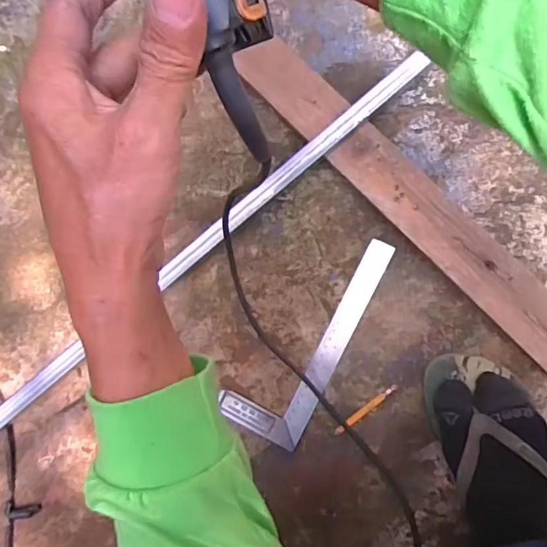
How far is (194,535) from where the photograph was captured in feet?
0.768

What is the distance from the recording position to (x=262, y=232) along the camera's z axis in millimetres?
564

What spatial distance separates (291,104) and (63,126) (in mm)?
396

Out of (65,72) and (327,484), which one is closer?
(65,72)

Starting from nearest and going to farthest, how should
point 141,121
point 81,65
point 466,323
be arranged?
point 141,121 < point 81,65 < point 466,323

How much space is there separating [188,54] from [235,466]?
7.70 inches

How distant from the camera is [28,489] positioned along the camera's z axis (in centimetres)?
59.7

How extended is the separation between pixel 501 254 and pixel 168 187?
421mm

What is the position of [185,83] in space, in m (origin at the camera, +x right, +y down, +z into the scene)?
(-0.034, -0.074, 0.195)

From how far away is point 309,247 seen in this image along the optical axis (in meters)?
0.561

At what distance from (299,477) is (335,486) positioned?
0.039m

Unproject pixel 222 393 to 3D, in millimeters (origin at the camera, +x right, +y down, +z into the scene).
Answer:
(-57, 135, 559)

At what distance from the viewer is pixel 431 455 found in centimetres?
53.2

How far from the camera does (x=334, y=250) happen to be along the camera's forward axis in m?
0.557

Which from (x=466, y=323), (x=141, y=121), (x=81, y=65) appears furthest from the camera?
(x=466, y=323)

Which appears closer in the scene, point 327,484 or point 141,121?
point 141,121

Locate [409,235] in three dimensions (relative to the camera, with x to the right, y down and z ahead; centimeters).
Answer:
(14.5, -4.0, 53.0)

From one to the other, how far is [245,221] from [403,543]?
38.8 cm

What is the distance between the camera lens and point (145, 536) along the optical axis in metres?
0.242

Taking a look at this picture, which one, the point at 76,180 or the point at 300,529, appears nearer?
the point at 76,180

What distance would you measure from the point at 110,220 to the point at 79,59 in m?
0.073

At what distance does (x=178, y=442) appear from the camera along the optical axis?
0.793 ft

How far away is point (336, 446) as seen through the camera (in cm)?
54.5
